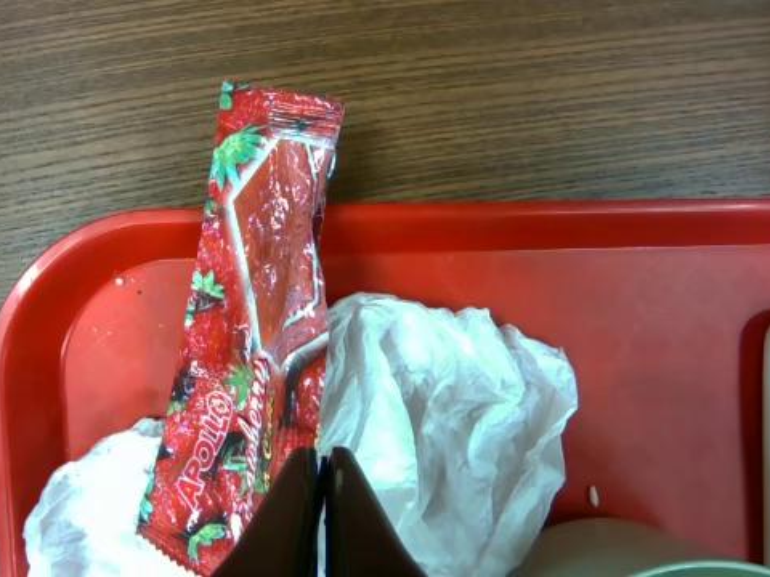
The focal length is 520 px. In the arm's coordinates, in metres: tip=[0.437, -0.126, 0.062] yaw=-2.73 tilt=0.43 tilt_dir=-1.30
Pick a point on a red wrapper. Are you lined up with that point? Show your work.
Red wrapper: pixel (241, 419)
Where the gripper would land: (314, 426)
Gap right in the image ≈ -0.019 m
Gap up in the image ≈ -0.001 m
Image right, in the arm's axes = (cos(yaw), sin(yaw)) = (cos(-2.73), sin(-2.73)) = (-0.916, -0.400)
Image up, in the arm's axes = (-sin(yaw), cos(yaw)) = (0.400, -0.916)
Move = gap right × image right + gap up × image up = -0.019 × (-0.916, -0.400) + (-0.001) × (0.400, -0.916) = (0.017, 0.009) m
Target = tip + move = (0.437, -0.126) + (0.017, 0.009) = (0.454, -0.117) m
Length of the move = √(0.017² + 0.009²) = 0.019 m
Lined up (within 0.02 m)? 0.019 < 0.02, so yes
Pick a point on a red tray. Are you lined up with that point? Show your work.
Red tray: pixel (652, 286)
Where the gripper would land: (314, 426)
Gap right in the image ≈ 0.113 m
Gap up in the image ≈ 0.034 m
Image right, in the arm's axes = (cos(yaw), sin(yaw)) = (cos(-2.73), sin(-2.73)) = (-0.916, -0.400)
Image up, in the arm's axes = (-sin(yaw), cos(yaw)) = (0.400, -0.916)
Move = gap right × image right + gap up × image up = 0.113 × (-0.916, -0.400) + 0.034 × (0.400, -0.916) = (-0.090, -0.076) m
Target = tip + move = (0.437, -0.126) + (-0.090, -0.076) = (0.347, -0.202) m
Length of the move = √((-0.090)² + (-0.076)²) = 0.118 m
Lined up (within 0.02 m)? 0.118 ≥ 0.02, so no
